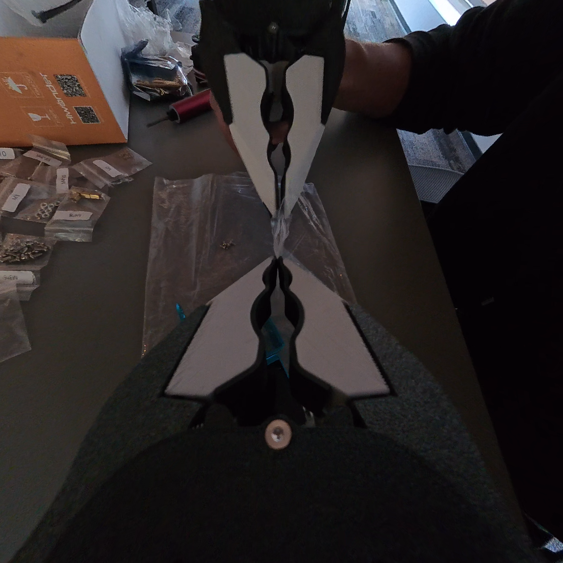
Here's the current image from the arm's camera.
The z-distance from the camera to the dark table seen at 91,320 is 17.8 centimeters.
The actual distance between the dark table seen at 91,320 and the spot at pixel 467,383 is close to 29.7 centimeters.
From the viewpoint of this photo, the spot at pixel 347,453 is 4.9 centimeters away.
Of the spot at pixel 494,194 and the spot at pixel 156,263, the more distant from the viewpoint is the spot at pixel 494,194.
The direct distance between the spot at pixel 501,324 and the spot at pixel 451,190 works out to 19.3 centimeters.
The spot at pixel 54,41 and the spot at pixel 156,263 are 19.1 centimeters apart.
In this image, the depth of the spot at pixel 54,41 is roughly 18.9 centimeters.
A straight line from the spot at pixel 494,194 to the spot at pixel 347,453 would be 30.7 centimeters long.
